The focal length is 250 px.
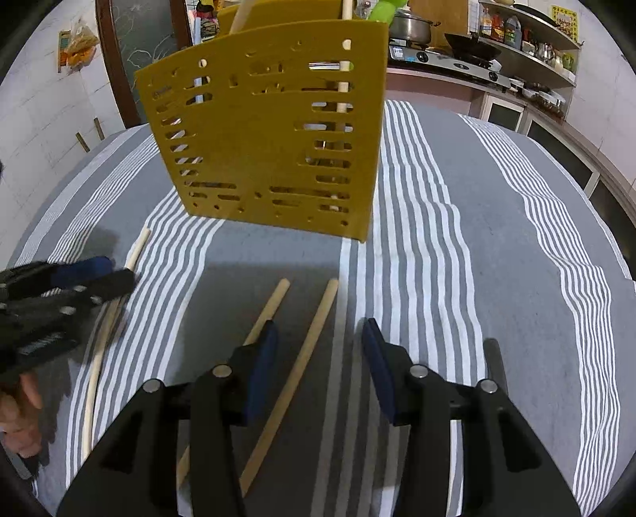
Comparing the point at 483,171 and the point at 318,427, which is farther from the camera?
the point at 483,171

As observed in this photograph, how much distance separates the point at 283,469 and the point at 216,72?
194mm

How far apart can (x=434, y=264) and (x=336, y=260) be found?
2.50 inches

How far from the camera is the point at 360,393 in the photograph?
0.339 ft

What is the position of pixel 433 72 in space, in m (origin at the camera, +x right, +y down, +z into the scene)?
(0.462, -0.753, 0.682)

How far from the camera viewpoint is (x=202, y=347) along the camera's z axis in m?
0.120

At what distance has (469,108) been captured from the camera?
0.844m

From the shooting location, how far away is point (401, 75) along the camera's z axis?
728 millimetres

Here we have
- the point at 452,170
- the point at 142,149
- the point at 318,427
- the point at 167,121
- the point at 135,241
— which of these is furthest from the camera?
the point at 142,149

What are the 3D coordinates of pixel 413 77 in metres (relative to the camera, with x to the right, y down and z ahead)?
(0.385, -0.745, 0.734)

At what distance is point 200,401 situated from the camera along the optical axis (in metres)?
0.061

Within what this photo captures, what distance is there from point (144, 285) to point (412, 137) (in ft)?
1.007

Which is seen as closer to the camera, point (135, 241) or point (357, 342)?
point (357, 342)

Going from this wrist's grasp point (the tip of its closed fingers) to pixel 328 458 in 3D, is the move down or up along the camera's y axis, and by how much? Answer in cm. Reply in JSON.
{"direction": "down", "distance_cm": 5.4}

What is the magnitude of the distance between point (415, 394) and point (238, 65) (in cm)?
15.5

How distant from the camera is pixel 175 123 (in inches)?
4.63

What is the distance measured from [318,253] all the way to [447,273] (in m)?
0.084

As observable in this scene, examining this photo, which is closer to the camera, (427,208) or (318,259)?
(318,259)

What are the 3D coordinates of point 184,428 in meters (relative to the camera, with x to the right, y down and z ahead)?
(-0.071, 0.088, 0.092)

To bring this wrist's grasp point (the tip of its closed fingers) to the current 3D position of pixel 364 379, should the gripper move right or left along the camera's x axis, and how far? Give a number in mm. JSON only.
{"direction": "right", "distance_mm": 21}

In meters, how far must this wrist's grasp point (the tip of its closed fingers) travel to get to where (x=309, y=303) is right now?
0.015

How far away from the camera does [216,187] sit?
155mm

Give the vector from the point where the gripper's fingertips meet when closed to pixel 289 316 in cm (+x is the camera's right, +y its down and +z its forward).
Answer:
(-1.7, -0.7, 0.2)

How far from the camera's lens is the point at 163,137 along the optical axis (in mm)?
125

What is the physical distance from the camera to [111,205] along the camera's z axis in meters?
0.210

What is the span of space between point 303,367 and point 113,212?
0.864 feet

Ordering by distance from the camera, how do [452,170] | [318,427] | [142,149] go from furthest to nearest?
1. [142,149]
2. [452,170]
3. [318,427]
